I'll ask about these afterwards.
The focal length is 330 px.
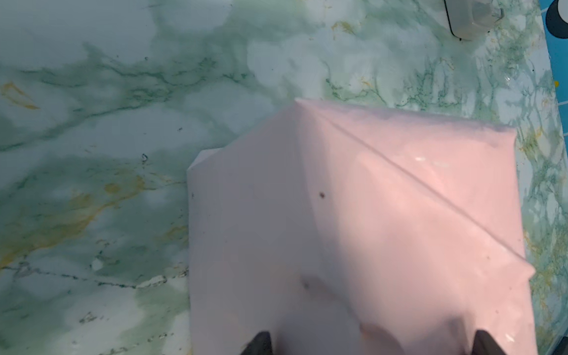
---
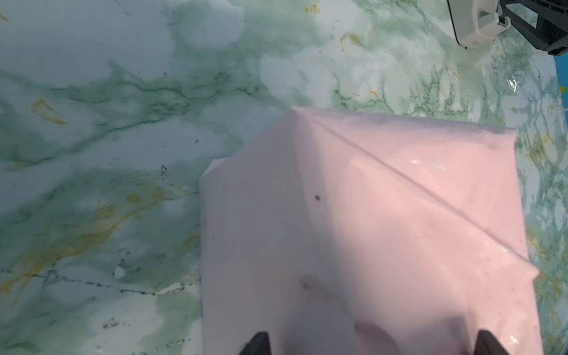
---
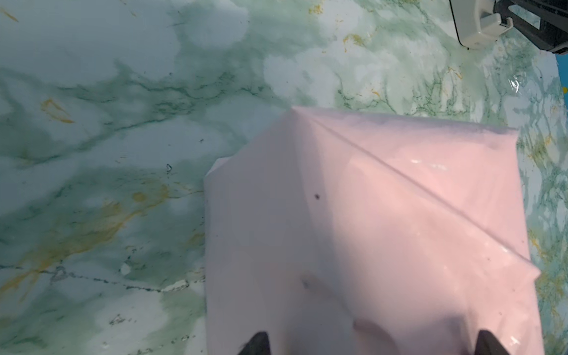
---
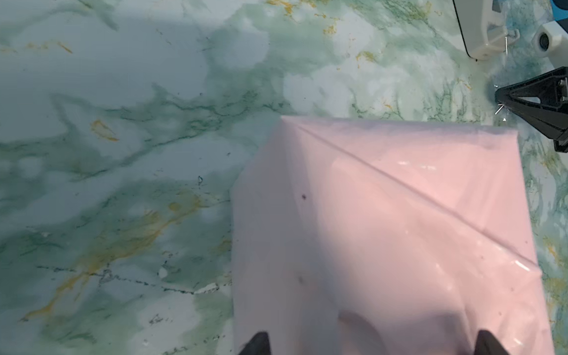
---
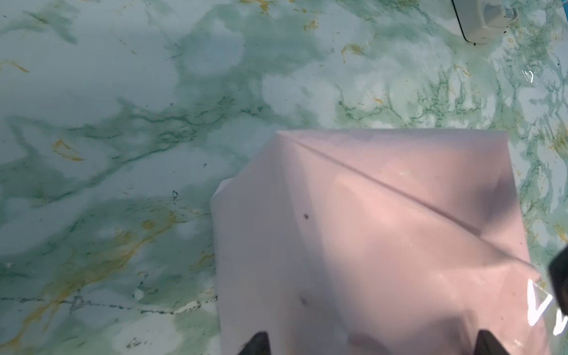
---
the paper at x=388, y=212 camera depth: 79 millimetres
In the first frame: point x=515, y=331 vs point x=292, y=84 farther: Point x=292, y=84
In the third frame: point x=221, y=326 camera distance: 162 millimetres
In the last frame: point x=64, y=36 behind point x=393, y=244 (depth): 106 millimetres
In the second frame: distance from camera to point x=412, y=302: 77 millimetres
